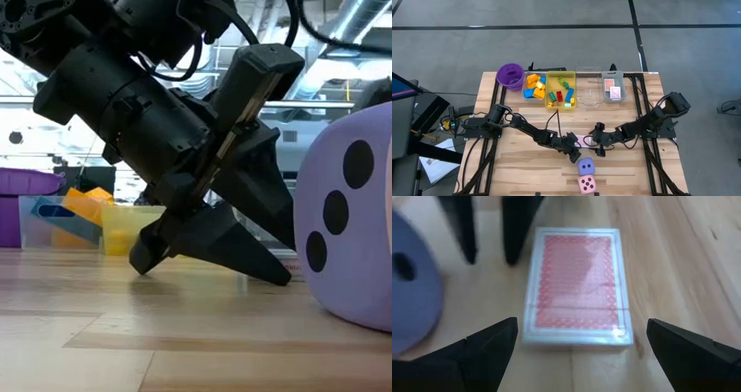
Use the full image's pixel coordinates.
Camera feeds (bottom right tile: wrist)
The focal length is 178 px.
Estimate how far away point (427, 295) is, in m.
0.114
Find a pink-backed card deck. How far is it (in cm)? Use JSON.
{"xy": [578, 285], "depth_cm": 12.2}
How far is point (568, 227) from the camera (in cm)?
16.9
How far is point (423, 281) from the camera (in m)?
0.106
